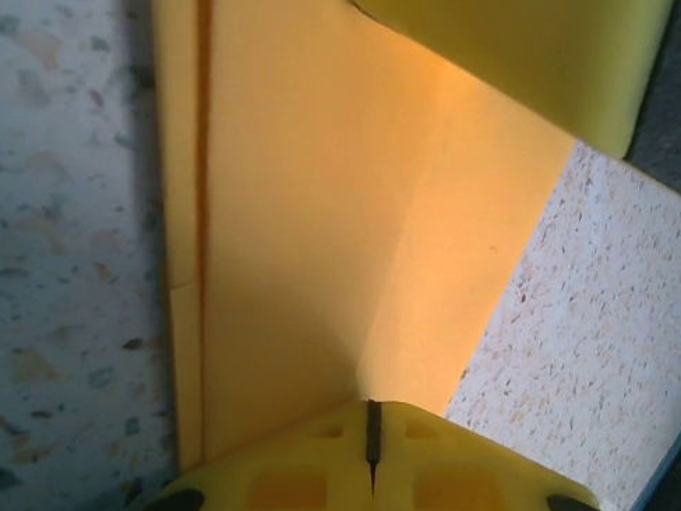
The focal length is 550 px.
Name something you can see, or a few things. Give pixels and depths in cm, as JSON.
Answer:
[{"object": "paper", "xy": [297, 179], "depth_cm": 7.1}]

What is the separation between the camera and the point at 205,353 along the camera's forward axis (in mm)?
69

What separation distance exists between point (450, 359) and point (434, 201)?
1.45 inches

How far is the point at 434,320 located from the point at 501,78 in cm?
5.9

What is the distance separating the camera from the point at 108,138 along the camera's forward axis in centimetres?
5.5

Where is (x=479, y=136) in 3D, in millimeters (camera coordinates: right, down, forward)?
(26, -22, 98)

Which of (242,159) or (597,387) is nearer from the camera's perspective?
(242,159)

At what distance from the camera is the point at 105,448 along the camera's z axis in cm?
6.4

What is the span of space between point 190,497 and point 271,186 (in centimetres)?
3.7

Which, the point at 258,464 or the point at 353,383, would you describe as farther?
the point at 353,383

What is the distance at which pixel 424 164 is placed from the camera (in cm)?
8.9

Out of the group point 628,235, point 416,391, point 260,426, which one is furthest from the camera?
point 628,235

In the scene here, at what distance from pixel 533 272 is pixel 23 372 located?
108mm

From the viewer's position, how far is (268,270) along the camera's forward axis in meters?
0.072

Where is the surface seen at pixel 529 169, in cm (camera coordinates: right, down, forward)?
(4.1, -1.8, 11.4)

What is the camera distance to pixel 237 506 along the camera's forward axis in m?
0.063

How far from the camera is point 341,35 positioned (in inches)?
2.74

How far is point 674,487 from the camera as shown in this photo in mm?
323
